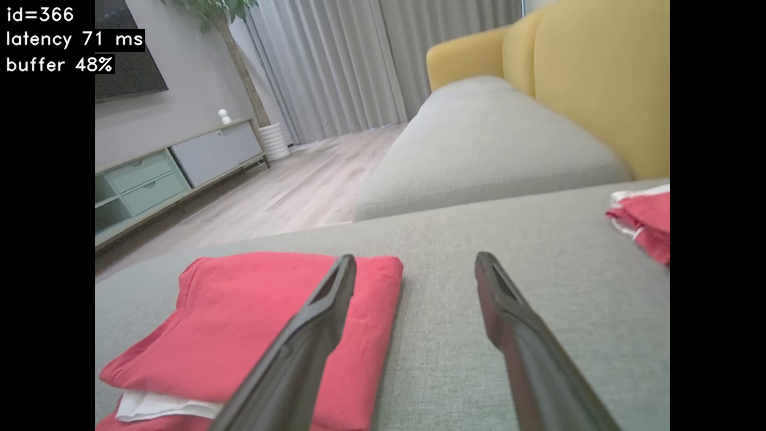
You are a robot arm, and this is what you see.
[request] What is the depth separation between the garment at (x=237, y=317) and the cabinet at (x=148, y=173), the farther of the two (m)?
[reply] The cabinet at (x=148, y=173) is 1.81 m farther back.
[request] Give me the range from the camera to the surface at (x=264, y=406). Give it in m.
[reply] Estimated at 0.06 m.
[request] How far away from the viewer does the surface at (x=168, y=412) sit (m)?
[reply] Depth: 0.19 m.
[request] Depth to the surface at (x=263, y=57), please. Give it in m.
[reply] The surface at (x=263, y=57) sits about 3.75 m away.
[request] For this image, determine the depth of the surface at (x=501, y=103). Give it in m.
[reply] It's about 1.05 m away.
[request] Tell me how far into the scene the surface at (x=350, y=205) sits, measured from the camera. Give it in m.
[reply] That's 1.59 m.
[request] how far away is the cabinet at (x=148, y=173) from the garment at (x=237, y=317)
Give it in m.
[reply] That's roughly 2.31 m.
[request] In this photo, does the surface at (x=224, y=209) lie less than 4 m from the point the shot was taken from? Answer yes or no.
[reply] yes
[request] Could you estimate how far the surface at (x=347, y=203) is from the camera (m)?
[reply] About 1.62 m from the camera.
